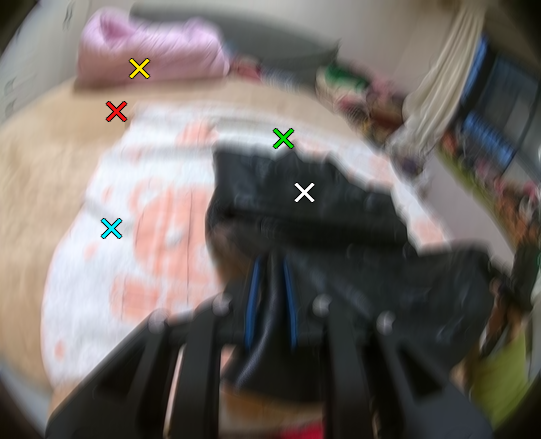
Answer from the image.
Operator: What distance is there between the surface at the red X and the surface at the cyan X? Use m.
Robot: 0.499 m.
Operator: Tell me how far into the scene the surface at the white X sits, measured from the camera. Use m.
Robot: 0.372 m.
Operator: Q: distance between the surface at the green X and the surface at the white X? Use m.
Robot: 0.303 m.
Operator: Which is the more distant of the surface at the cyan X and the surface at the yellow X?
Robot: The surface at the yellow X.
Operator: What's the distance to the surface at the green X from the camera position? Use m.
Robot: 0.605 m.
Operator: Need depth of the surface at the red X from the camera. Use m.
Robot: 0.459 m.
